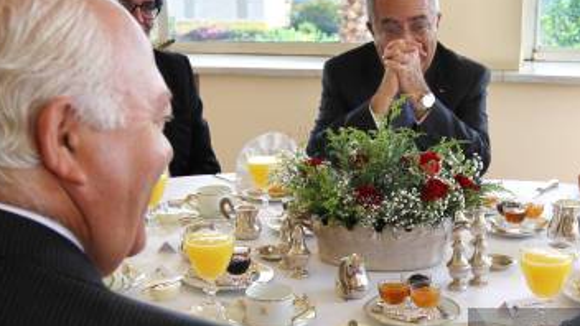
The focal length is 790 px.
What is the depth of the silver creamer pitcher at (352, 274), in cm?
169.2
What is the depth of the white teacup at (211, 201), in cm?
226.8
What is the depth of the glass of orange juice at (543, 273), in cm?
163.0
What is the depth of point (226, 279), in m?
1.773
